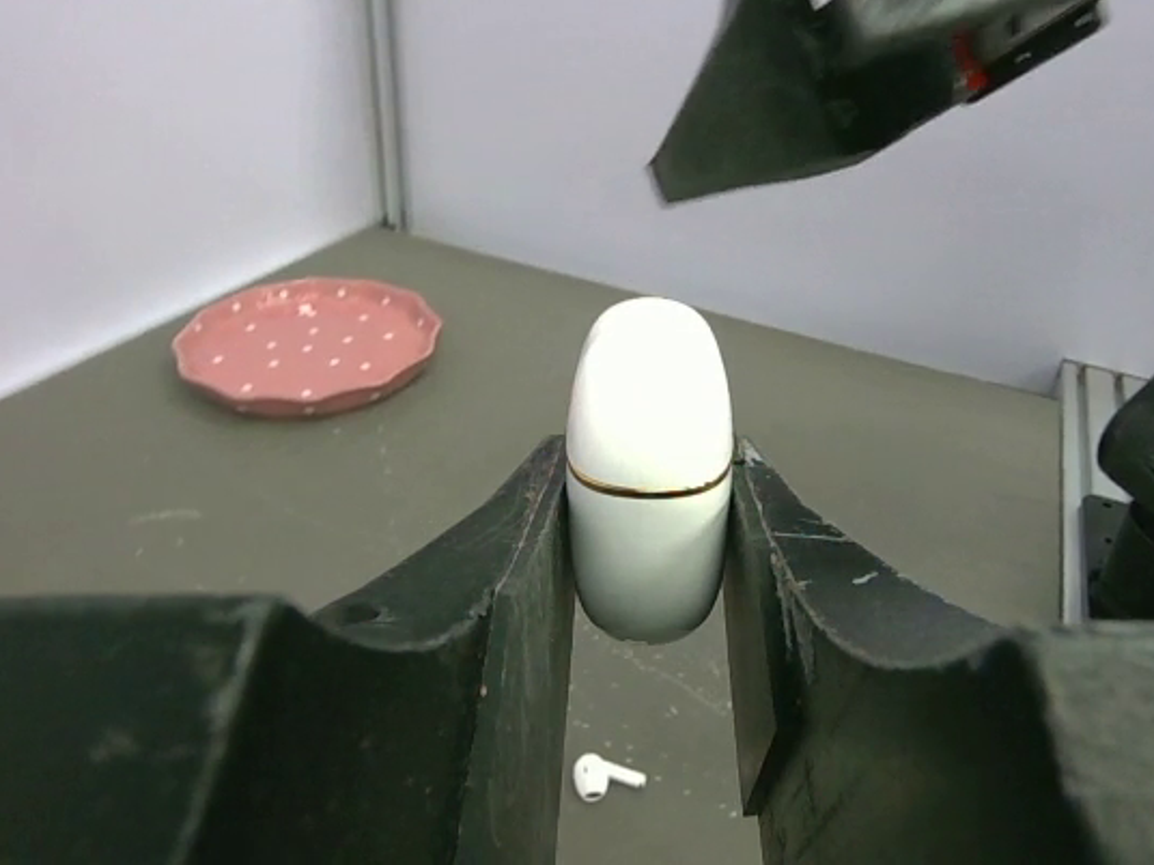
Measured end to end, the white case seen at [646, 414] is approximately 47mm.
A gripper closing on the white case seen at [646, 414] needs an opening of about 21mm.
From the lens, the white case seen at [646, 414] is about 104mm away.
